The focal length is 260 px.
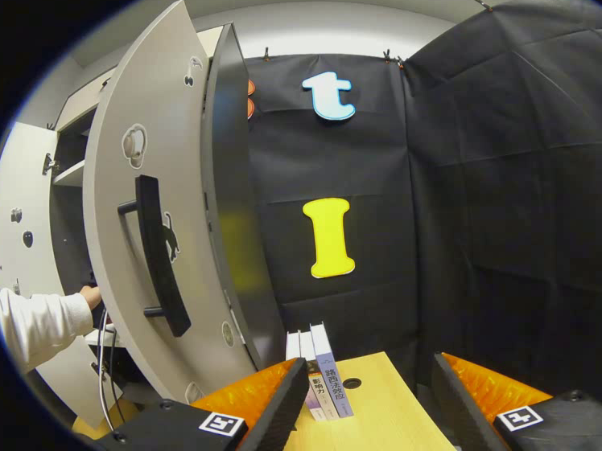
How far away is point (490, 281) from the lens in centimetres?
63.0

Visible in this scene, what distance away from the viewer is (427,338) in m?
0.976

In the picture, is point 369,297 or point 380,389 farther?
point 369,297

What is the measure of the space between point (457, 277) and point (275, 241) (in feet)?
2.271

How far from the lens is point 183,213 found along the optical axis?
0.323 meters

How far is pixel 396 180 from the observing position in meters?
1.014

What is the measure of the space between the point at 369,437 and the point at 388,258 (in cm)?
77.6

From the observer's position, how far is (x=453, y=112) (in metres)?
0.729

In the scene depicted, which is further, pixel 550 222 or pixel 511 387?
pixel 550 222

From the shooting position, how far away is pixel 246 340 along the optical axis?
411mm

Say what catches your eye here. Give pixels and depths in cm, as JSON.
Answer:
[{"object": "black bar handle", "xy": [150, 231], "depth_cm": 18.3}]

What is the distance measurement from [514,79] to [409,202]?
28.10 inches

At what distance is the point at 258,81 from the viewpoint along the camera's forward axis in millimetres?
973

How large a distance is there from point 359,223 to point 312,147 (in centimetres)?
38.6

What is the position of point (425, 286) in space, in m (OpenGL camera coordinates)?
(0.521, -0.296, -0.975)

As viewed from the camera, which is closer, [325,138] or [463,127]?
[463,127]

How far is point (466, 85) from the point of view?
0.632m

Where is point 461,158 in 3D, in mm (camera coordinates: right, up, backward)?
(523, 272, -723)
